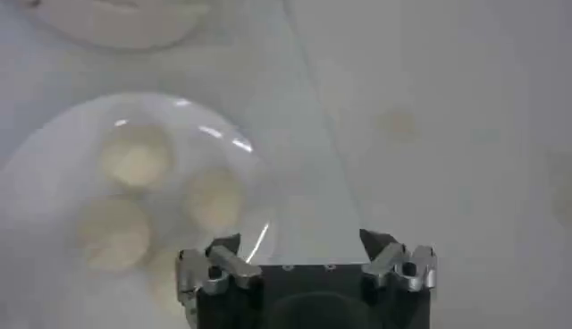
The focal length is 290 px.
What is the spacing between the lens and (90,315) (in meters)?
0.307

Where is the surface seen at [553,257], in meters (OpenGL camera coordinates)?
(0.361, -0.120, -0.392)

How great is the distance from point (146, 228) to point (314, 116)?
35.7 cm

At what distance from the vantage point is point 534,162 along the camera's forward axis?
0.381 m

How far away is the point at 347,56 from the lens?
50.1 centimetres

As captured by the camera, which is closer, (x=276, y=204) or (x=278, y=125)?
(x=276, y=204)

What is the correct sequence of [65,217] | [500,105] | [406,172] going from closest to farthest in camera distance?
[65,217] < [500,105] < [406,172]

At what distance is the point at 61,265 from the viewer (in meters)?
0.306

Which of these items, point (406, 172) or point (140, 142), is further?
point (406, 172)

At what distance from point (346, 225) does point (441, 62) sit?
0.998ft

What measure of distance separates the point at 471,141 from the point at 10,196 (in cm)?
56.7

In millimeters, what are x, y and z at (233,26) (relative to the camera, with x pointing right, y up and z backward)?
(-100, 262, -535)

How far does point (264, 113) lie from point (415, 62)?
0.251m

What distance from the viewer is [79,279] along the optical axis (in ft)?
1.021

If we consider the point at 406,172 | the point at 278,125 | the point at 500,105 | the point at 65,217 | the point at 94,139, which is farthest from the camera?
the point at 278,125

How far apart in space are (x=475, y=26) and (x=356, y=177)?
0.951 ft

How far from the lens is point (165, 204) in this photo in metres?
0.381

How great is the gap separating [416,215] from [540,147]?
185 mm

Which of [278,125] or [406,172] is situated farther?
[278,125]

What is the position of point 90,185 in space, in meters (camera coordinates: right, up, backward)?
(-0.234, -0.020, -0.342)

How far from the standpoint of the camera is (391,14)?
427 millimetres

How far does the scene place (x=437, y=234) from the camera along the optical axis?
44.7 centimetres

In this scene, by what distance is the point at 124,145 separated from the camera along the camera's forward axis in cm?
37.0
